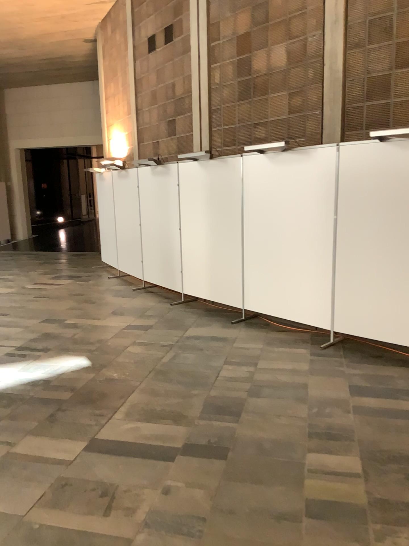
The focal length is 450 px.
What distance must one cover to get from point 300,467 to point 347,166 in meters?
2.75

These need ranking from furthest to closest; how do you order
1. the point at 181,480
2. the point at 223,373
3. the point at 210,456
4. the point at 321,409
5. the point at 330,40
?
the point at 330,40
the point at 223,373
the point at 321,409
the point at 210,456
the point at 181,480

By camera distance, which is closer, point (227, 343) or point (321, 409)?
point (321, 409)

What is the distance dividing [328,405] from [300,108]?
3089 millimetres

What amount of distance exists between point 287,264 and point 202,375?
5.40ft

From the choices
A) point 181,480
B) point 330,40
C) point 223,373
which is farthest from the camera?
point 330,40

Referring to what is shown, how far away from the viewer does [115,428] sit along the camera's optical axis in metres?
3.06

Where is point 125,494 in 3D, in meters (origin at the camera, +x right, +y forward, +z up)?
(-0.41, 2.39, -1.20)

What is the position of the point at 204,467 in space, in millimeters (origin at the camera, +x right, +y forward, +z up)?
(5, 2615, -1153)

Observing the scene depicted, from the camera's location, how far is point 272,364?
4.07 metres

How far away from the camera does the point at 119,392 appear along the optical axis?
11.8 ft

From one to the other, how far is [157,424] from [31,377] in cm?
141

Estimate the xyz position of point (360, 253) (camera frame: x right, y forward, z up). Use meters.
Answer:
(1.47, 4.25, 0.12)

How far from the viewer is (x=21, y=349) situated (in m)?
4.53

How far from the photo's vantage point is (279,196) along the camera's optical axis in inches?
190

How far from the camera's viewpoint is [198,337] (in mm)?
4867

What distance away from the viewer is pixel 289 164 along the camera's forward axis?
4.68 meters

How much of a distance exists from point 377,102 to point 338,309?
6.54 feet

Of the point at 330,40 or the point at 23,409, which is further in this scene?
the point at 330,40

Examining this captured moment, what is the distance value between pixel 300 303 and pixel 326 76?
2.31 metres

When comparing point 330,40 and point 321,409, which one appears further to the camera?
point 330,40

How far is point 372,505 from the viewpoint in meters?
2.26

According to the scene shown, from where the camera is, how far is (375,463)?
8.55 ft
